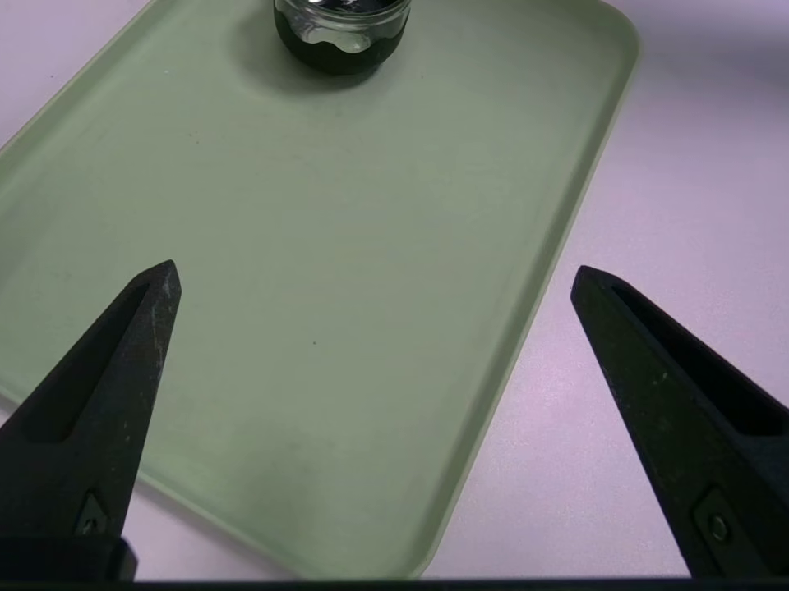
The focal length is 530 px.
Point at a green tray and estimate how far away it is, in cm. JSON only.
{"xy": [302, 329], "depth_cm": 25.2}
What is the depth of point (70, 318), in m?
0.242
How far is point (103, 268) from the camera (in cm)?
25.3
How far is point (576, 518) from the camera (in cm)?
23.5
